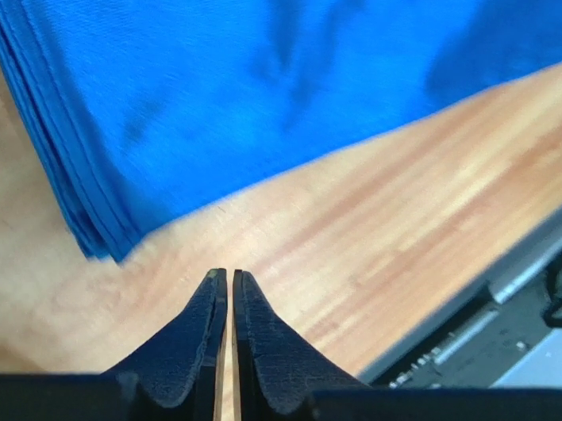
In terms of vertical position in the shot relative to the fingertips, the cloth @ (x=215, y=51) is further up.
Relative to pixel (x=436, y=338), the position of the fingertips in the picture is higher.
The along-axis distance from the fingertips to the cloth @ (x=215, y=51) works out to 0.045m.
